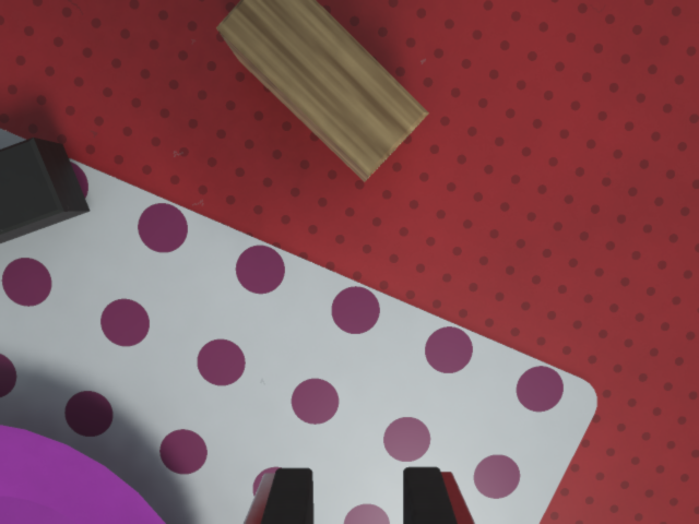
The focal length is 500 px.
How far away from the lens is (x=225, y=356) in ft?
0.655

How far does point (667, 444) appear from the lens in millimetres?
207

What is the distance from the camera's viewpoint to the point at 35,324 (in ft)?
0.647

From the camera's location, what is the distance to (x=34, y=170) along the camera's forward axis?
171mm

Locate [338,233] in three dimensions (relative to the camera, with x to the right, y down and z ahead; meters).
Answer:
(-0.005, -0.011, 0.196)

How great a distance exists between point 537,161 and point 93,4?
0.179 m

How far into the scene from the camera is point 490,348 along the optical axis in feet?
0.658

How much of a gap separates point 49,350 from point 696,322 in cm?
26.1

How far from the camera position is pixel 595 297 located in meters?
0.200

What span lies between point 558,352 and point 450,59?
0.124 m

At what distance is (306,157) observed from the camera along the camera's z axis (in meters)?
0.192

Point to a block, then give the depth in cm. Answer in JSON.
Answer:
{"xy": [323, 79], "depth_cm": 15.3}

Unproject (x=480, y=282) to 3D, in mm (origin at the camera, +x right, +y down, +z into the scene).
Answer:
(52, 8, 198)

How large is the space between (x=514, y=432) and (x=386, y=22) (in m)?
0.171

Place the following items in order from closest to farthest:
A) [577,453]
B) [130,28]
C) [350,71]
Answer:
[350,71] → [130,28] → [577,453]

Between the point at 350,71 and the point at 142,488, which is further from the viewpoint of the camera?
the point at 142,488

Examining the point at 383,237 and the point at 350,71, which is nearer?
the point at 350,71

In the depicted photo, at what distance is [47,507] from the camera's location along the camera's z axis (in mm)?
201
